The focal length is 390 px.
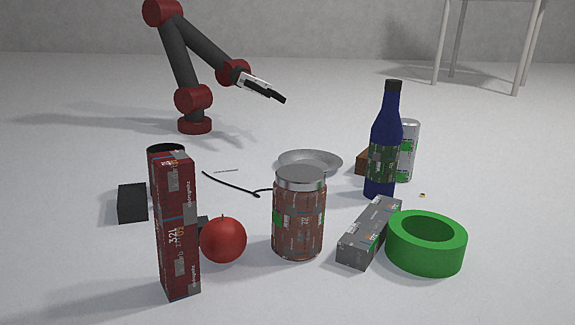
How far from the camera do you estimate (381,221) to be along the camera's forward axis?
0.620m

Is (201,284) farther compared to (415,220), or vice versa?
(415,220)

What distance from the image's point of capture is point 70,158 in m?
0.904

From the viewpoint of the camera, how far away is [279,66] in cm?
249.9

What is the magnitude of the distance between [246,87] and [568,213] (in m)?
0.762

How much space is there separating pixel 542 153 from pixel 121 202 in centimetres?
107.8

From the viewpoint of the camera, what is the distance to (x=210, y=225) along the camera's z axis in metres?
0.542

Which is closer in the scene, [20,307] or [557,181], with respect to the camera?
[20,307]

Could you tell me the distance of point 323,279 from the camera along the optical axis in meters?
0.533

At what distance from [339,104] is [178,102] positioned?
68.5 centimetres

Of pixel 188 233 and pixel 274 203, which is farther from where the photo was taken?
pixel 274 203

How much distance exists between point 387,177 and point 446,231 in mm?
173

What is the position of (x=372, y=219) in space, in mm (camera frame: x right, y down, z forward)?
(136, 91, 625)

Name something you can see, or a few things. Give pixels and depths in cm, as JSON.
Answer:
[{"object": "bottle", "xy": [384, 144], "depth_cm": 72.0}, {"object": "box", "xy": [175, 223], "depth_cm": 44.7}, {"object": "jar", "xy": [298, 212], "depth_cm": 53.3}]

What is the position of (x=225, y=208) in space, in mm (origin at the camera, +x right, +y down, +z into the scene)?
(-113, 85, 710)

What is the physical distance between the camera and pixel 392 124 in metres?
0.711

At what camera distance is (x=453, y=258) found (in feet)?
1.769

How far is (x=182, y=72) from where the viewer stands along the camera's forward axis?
1076 millimetres
